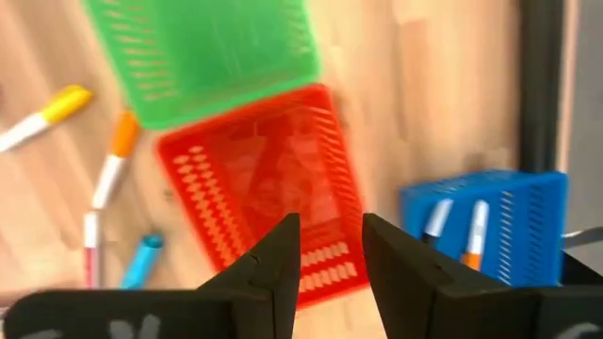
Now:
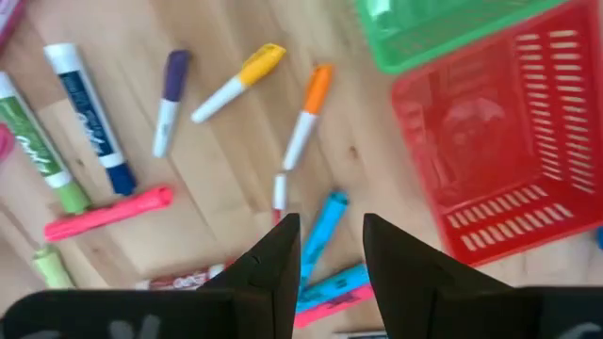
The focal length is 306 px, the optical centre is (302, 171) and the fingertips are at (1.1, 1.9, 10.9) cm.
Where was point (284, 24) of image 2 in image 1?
[92, 67]
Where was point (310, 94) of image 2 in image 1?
[115, 138]
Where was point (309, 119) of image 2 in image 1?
[117, 161]
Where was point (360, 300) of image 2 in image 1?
out of view
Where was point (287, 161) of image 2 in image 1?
[97, 200]
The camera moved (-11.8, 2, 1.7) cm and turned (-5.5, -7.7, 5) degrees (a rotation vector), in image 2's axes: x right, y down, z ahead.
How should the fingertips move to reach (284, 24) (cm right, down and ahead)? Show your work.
In image 1: (92, 67)
Lens distortion: small
Corrected for the turn = (92, 67) rotated by (5.5, 7.7, -5) degrees = (133, 59)
Shift in x = 133 − 284 = -151 px
Pixels from centre = 133 − 302 = -169 px
Depth = (focal length × move right − pixels from centre × move ahead) / shift = (306 × (-11.8) − (-169) × 1.7) / (-151) = (-3610.8 − (-287.3)) / (-151) = -3323.5 / (-151) = 22.0 cm
Right of the camera = (x − centre x) × depth / focal length = (284 − 302) × 22.0 / 306 = -1.3 cm
Down from the camera = (y − centre y) × depth / focal length = (24 − 171) × 22.0 / 306 = -10.6 cm
Offset = (right, down, depth) − fingertips = (-1.3, -10.6, 22.0) − (1.1, 1.9, 10.9) = (-2.4, -12.5, 11.1) cm
If I closed now, would that point be between the fingertips? no
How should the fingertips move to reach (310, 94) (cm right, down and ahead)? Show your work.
In image 1: (115, 138)
Lens distortion: small
Corrected for the turn = (115, 138) rotated by (5.5, 7.7, -5) degrees = (162, 125)
Shift in x = 162 − 310 = -148 px
Pixels from centre = 162 − 302 = -140 px
Depth = (focal length × move right − pixels from centre × move ahead) / shift = (306 × (-11.8) − (-140) × 1.7) / (-148) = (-3610.8 − (-238)) / (-148) = -3372.8 / (-148) = 22.8 cm
Right of the camera = (x − centre x) × depth / focal length = (310 − 302) × 22.8 / 306 = 0.6 cm
Down from the camera = (y − centre y) × depth / focal length = (94 − 171) × 22.8 / 306 = -5.7 cm
Offset = (right, down, depth) − fingertips = (0.6, -5.7, 22.8) − (1.1, 1.9, 10.9) = (-0.5, -7.6, 11.9) cm
If I closed now, would that point be between the fingertips? no
